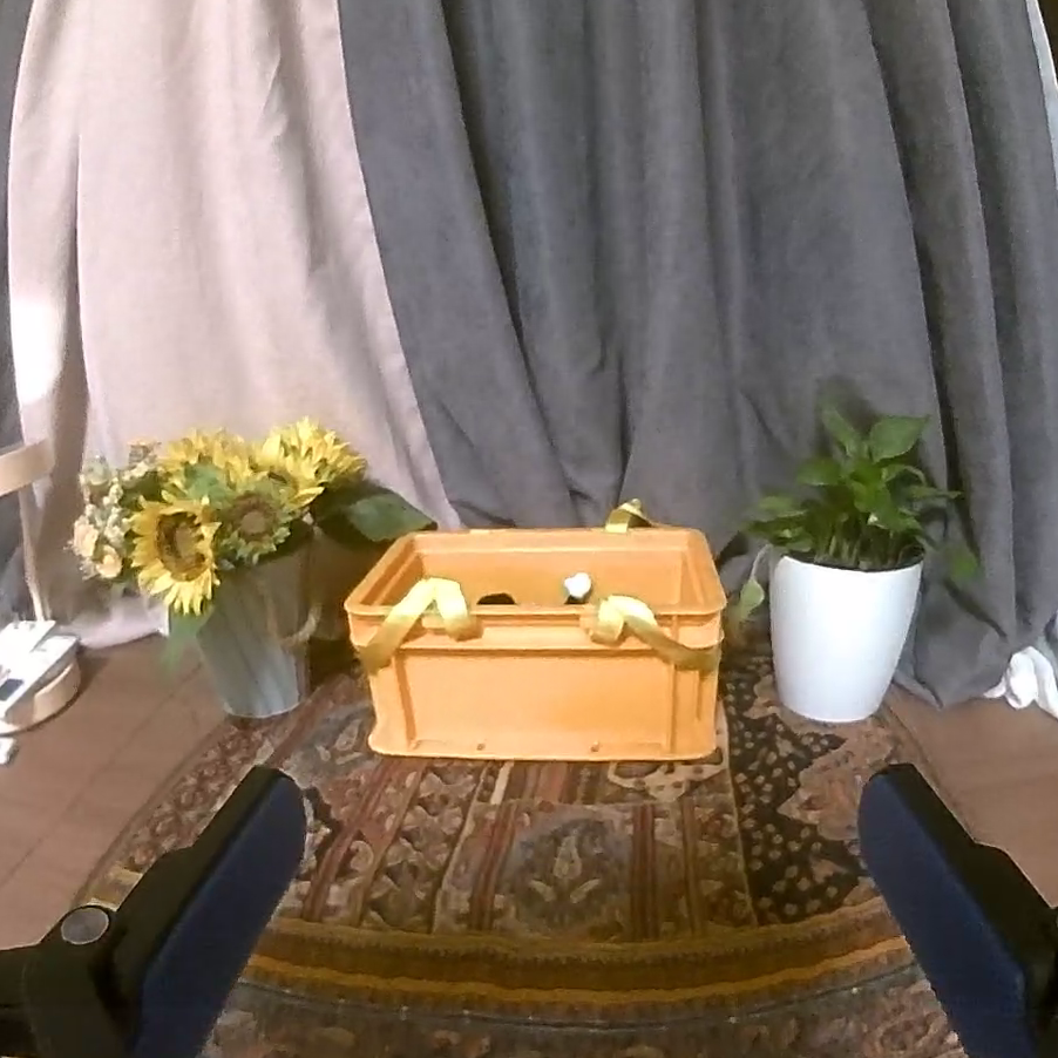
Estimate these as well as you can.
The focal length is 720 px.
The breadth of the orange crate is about 280 millimetres.
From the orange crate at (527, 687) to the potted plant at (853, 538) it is 300 millimetres.
